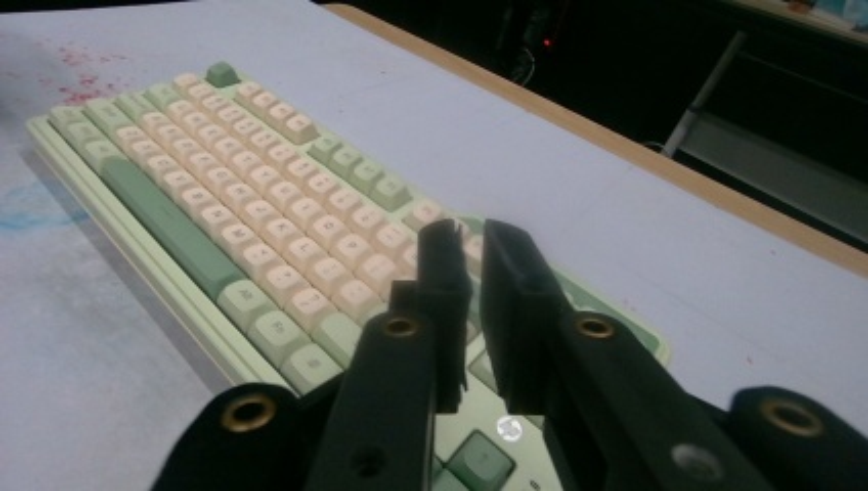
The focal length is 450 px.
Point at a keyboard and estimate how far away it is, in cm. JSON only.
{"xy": [263, 219], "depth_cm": 23.1}
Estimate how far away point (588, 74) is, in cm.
174.7
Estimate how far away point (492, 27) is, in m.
1.610
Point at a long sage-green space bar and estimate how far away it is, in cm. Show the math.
Location: (209, 266)
Edges: (156, 237), (181, 213)
Size in the image = sqrt((181 - 156)^2 + (237 - 213)^2) = 35 px
True size ≈ 1.6 cm
Depth = focal length * true size / size in the image = 450 * 1.6 / 35 = 20.6 cm
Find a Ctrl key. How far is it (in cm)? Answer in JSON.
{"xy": [480, 465], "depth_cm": 15.9}
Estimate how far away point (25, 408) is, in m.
0.173
